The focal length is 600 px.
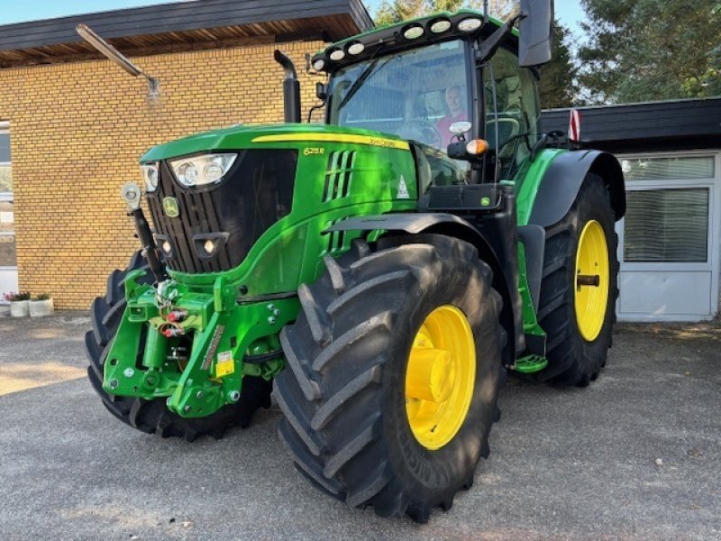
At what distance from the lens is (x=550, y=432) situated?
3.71m

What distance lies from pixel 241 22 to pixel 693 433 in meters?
7.43

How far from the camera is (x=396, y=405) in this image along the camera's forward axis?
2447 mm

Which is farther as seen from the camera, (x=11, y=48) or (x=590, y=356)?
(x=11, y=48)

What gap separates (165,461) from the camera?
11.2 feet

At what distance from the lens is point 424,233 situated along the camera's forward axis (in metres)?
2.94

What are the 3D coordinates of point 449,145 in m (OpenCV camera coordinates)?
(0.53, -0.74, 3.57)

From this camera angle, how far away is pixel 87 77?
369 inches

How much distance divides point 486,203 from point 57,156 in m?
8.40

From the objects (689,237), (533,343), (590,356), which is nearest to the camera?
(533,343)

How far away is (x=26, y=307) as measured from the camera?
31.5 ft

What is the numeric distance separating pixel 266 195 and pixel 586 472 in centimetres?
216

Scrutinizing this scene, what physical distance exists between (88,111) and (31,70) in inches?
49.0

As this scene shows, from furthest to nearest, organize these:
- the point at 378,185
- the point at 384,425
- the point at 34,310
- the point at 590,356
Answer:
the point at 34,310 > the point at 590,356 > the point at 378,185 > the point at 384,425

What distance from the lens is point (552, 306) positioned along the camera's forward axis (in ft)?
13.4

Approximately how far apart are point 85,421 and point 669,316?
7275 millimetres

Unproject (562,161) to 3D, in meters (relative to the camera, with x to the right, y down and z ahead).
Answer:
(1.53, -0.82, 4.53)

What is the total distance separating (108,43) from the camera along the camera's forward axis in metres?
9.03

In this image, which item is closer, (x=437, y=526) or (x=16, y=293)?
(x=437, y=526)

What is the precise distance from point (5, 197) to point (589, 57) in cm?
2219

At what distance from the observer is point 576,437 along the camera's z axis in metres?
3.61

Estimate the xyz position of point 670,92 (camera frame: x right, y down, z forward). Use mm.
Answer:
(9073, -5217, 17547)

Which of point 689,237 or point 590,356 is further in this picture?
point 689,237
